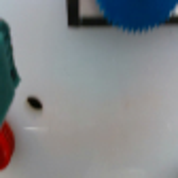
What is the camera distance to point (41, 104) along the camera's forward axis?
0.29 meters

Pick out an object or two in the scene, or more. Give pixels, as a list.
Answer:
- red gear (5,145)
- white table (106,106)

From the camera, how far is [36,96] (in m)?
0.28

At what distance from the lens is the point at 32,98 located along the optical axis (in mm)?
286

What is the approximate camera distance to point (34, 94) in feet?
0.93

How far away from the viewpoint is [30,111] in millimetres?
294
